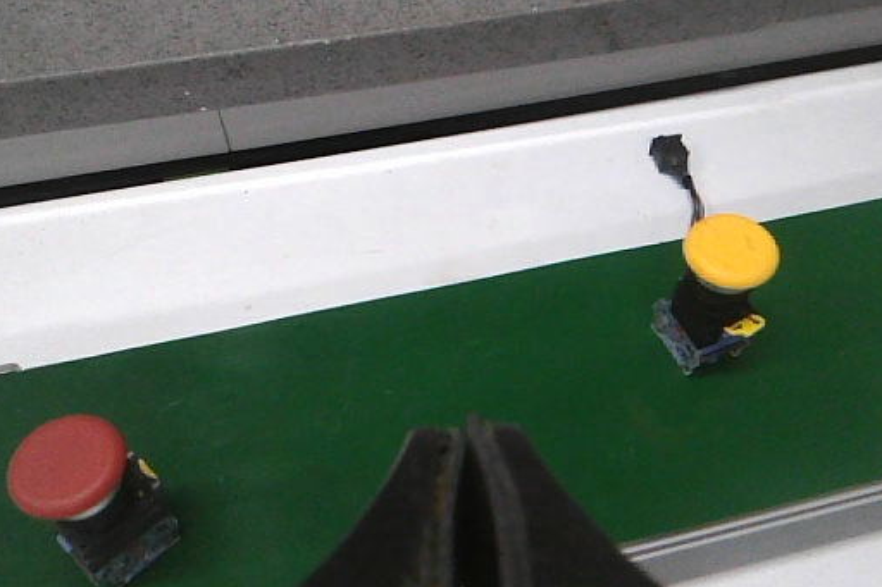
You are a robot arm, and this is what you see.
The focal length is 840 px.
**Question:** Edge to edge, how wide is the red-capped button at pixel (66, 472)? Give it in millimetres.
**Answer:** Around 36mm, I'd say.

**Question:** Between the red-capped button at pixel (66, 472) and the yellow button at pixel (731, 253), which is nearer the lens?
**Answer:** Going with the red-capped button.

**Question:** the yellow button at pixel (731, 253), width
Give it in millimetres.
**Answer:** About 37mm across.

